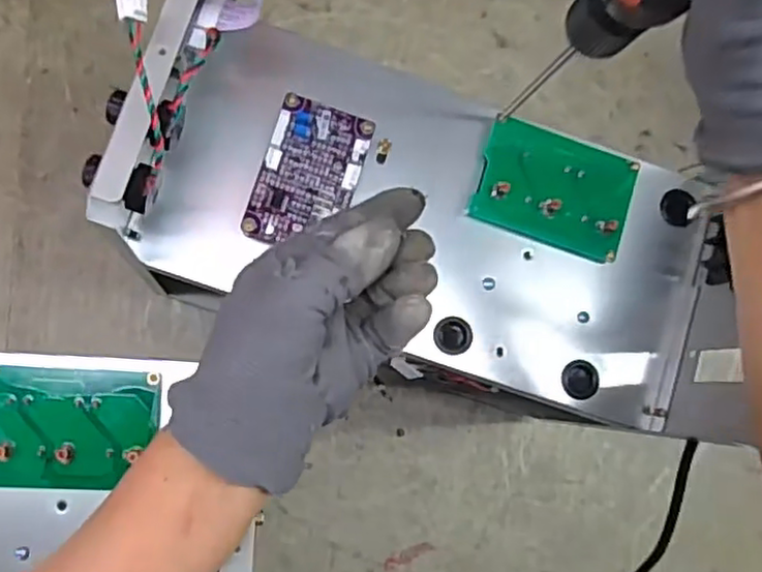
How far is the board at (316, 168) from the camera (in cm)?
42.5
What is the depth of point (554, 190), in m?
0.45
